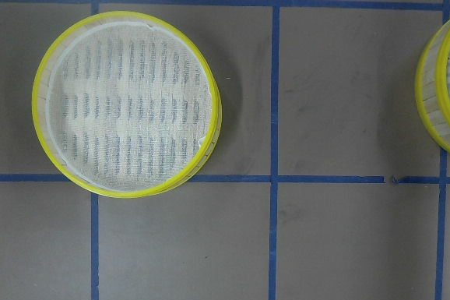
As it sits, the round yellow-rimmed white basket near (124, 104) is 2.8 inches tall.
